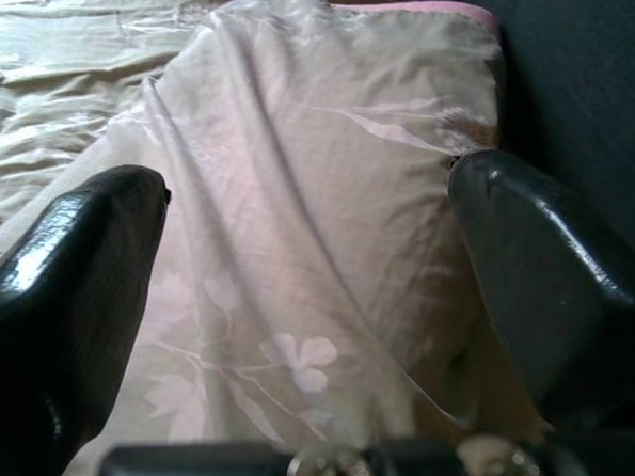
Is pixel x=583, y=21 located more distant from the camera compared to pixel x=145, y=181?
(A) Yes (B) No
(A) Yes
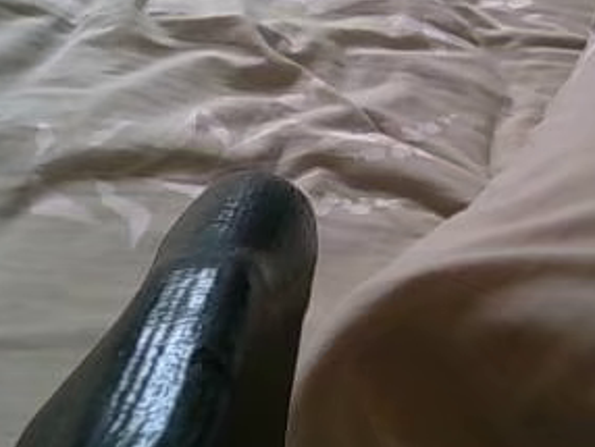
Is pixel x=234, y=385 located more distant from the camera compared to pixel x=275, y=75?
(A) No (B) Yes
(A) No
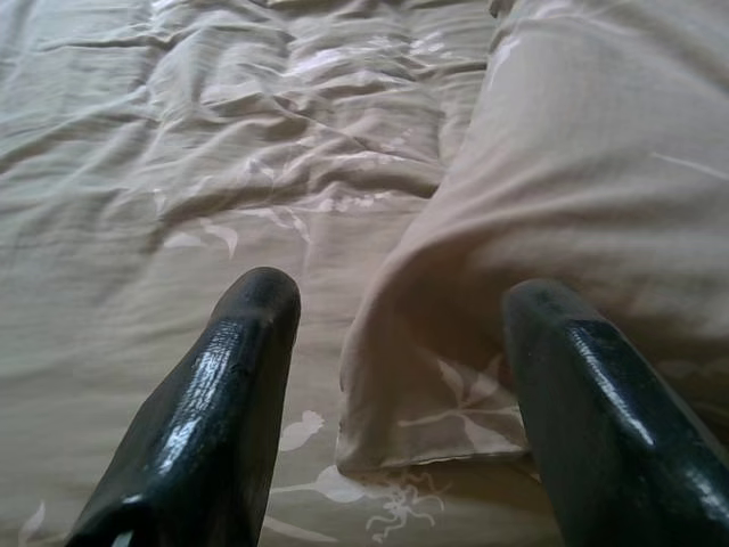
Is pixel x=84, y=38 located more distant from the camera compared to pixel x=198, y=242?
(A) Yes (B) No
(A) Yes
